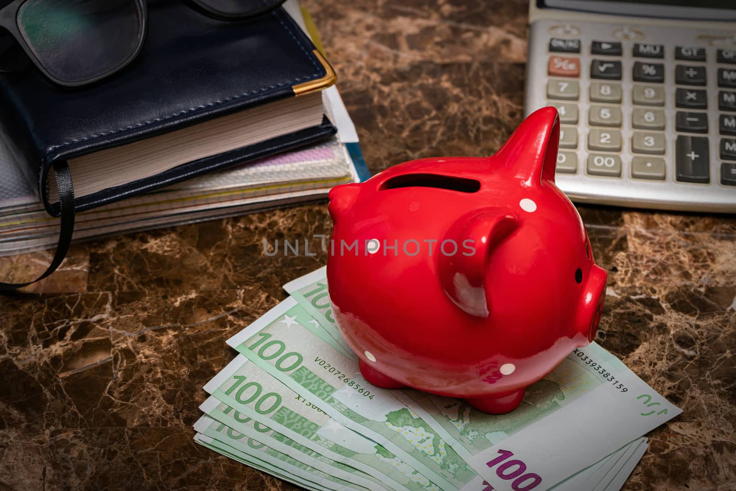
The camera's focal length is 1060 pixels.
(1) Compute the depth of the piggy bank ear at column 473, row 257 in camera coordinates.
1. 0.152m 2. 0.077m 3. 0.599m 4. 0.302m
Solution: 4
(2) For this image, determine the depth of the plus key at column 692, row 159.
1. 0.775m 2. 0.247m 3. 0.140m 4. 0.438m
Solution: 4
(3) Guess how far the piggy bank coin slot at column 432, row 182 is from the lens.
1. 0.185m 2. 0.099m 3. 0.345m 4. 0.053m
Solution: 3
